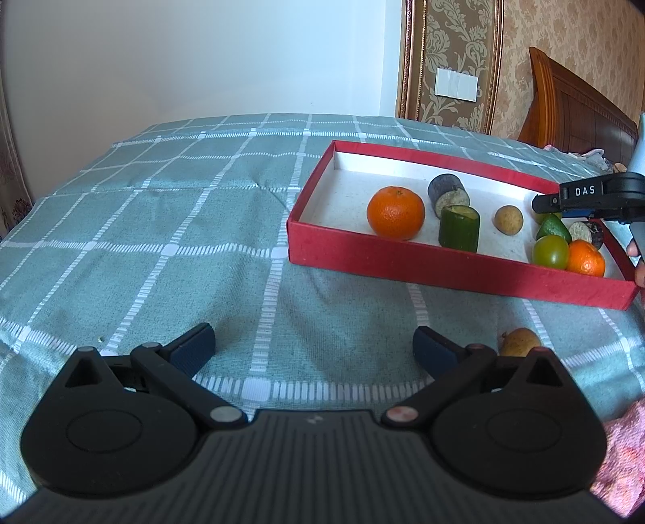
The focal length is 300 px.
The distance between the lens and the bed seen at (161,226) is 241 millimetres.
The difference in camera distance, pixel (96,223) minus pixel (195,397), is 178 millimetres.
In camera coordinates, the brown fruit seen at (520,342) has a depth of 126 millimetres.
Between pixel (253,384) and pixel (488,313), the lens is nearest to pixel (253,384).
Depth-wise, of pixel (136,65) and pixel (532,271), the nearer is pixel (532,271).
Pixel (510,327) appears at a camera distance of 159 millimetres.
